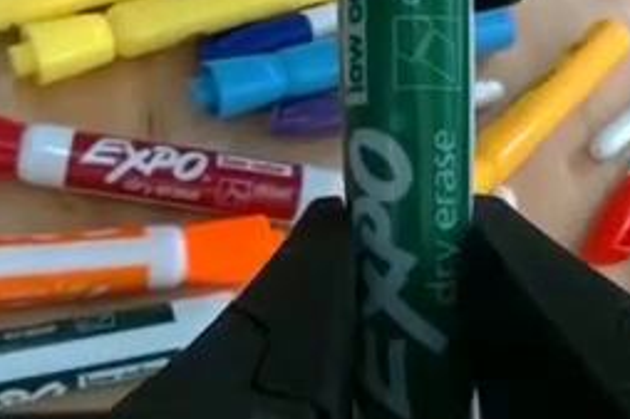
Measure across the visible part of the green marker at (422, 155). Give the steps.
Actual size ~ 1.5 cm
Endpoints: (345, 157), (471, 155)
Size in pixels = sqrt((471 - 345)**2 + (157 - 155)**2) = 126 px
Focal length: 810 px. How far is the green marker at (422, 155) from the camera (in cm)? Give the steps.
Depth = focal length * actual size / size in pixels = 810 * 1.5 / 126 = 9.6 cm
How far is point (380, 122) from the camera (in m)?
0.094
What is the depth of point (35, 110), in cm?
23.7
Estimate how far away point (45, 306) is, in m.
0.208
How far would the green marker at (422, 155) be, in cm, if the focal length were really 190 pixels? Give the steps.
Depth = focal length * actual size / size in pixels = 190 * 1.5 / 126 = 2.3 cm
